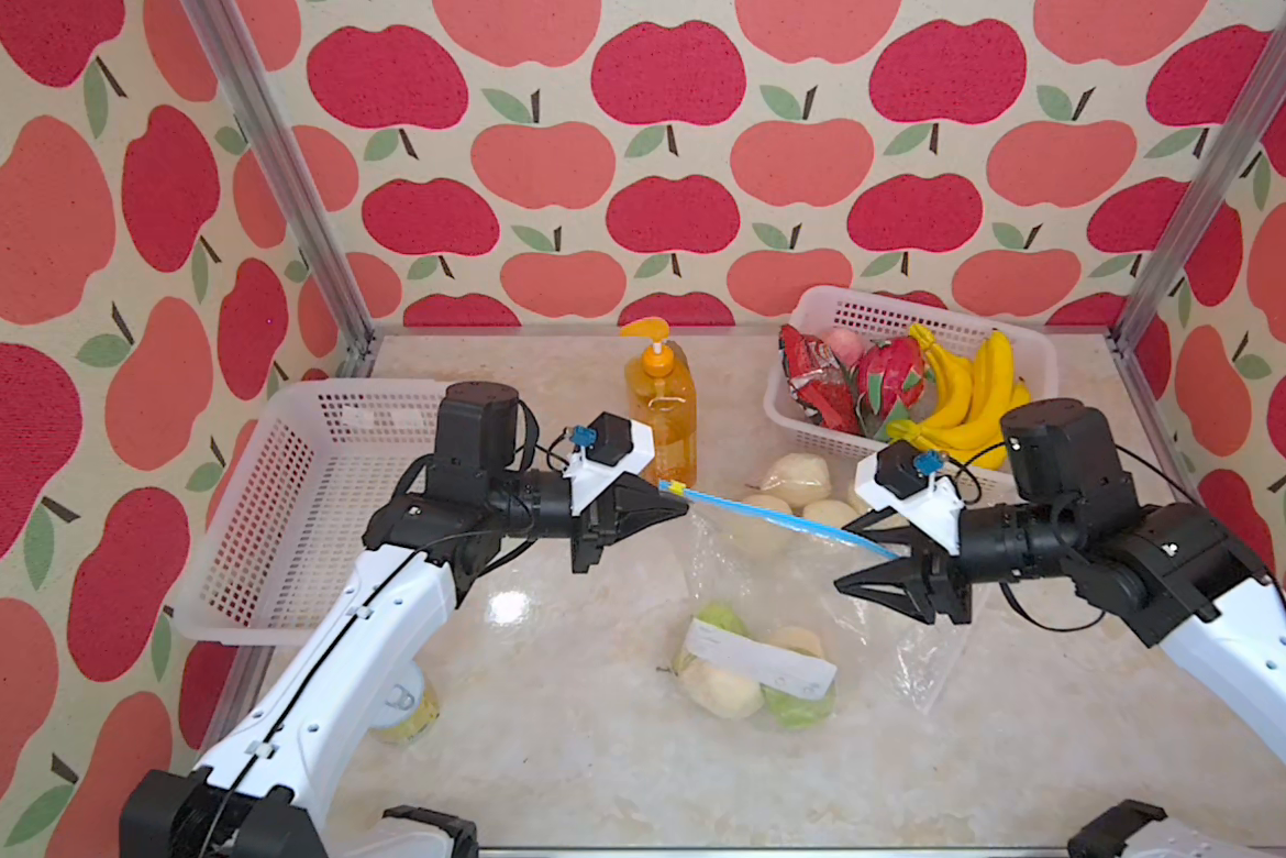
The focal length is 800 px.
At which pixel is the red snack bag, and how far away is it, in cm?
(813, 375), 101.6 cm
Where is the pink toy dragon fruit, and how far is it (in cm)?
(895, 383), 106.6 cm
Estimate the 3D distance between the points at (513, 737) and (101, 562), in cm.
42.4
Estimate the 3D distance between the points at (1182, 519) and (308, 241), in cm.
107.6
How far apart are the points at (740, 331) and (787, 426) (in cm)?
30.6
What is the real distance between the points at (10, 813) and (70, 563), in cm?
19.7
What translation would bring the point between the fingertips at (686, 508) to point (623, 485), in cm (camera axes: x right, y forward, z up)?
-5.2, -3.5, 2.4
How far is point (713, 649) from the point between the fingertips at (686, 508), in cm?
13.6
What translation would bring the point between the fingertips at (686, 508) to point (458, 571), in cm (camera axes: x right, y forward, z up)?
-15.9, -14.6, -2.6
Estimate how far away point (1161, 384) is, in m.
1.18
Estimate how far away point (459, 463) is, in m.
0.62
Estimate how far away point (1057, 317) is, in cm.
125.3
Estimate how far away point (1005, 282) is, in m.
1.21
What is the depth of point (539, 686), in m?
0.89
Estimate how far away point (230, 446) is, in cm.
94.1
